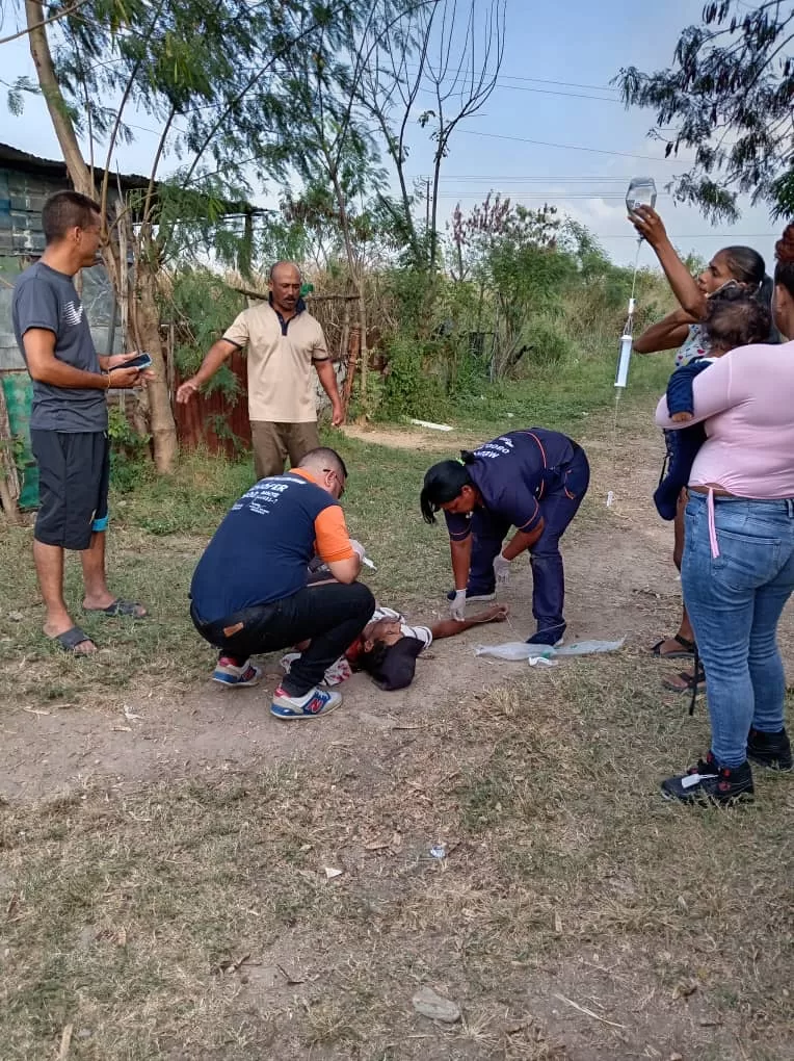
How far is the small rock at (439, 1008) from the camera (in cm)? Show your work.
Edge pixels: (413, 995), (459, 1020)
Real size ~ 12.7 cm
Size in the image = sqrt((459 - 413)**2 + (1020 - 995)**2) = 52 px
Focal length ~ 800 px
Depth = focal length * real size / size in the image = 800 * 12.7 / 52 = 195.4 cm
